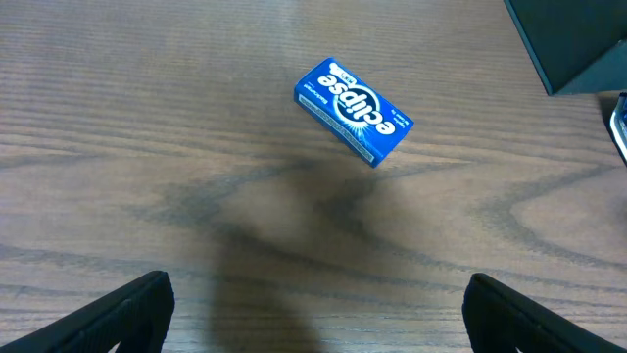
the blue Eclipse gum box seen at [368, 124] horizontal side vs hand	right
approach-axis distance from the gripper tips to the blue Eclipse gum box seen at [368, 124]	130 millimeters
